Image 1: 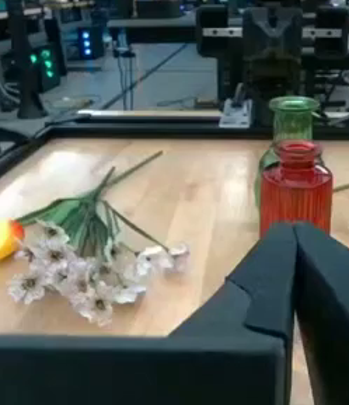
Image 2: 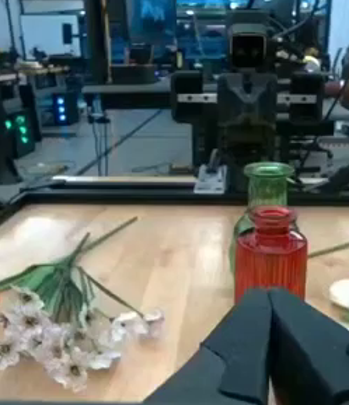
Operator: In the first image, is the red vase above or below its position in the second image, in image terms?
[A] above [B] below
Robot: A
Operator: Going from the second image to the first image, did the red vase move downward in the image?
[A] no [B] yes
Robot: A
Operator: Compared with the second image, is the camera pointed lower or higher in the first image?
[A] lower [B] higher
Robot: A
